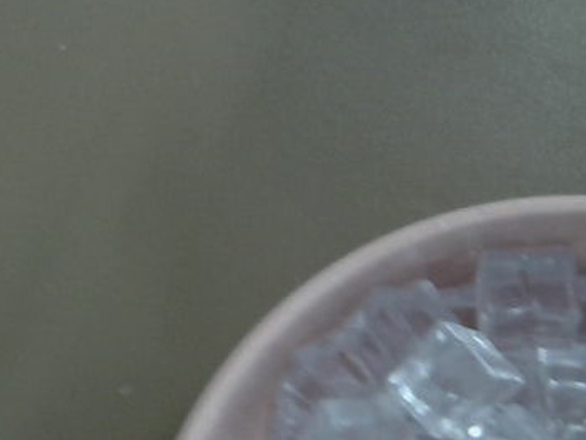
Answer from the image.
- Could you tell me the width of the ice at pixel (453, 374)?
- 28 millimetres
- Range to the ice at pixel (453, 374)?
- 200 millimetres
